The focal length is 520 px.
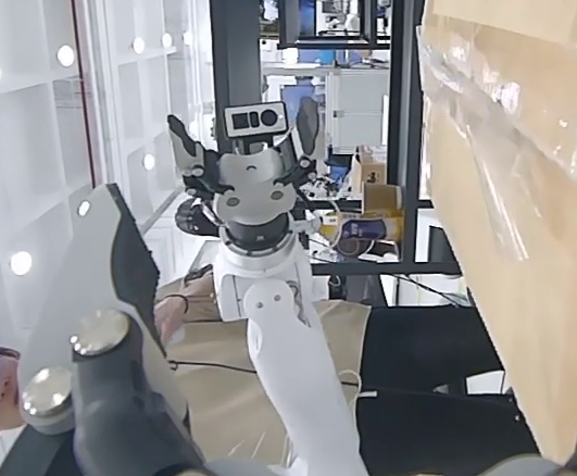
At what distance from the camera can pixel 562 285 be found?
0.165 m

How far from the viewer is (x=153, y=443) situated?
75 mm

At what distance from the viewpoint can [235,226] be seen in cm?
50.9

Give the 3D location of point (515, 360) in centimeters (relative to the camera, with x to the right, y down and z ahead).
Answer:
(9.4, 5.5, 22.1)

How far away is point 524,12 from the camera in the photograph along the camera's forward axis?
0.172m

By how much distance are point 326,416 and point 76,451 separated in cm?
56.3

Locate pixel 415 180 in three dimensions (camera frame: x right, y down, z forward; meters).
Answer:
(0.213, -0.082, 0.900)

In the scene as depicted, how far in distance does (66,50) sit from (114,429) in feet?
19.829

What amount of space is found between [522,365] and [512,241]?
0.162 ft

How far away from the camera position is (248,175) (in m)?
0.475

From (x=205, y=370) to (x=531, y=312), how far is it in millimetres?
918

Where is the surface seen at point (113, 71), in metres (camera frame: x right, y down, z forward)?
(-1.765, -1.615, 5.524)

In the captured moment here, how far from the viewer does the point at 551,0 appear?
0.149 m

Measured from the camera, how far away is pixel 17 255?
4.983 metres

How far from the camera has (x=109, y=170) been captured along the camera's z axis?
18.611 ft

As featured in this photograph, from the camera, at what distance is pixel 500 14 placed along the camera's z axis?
20.0 cm
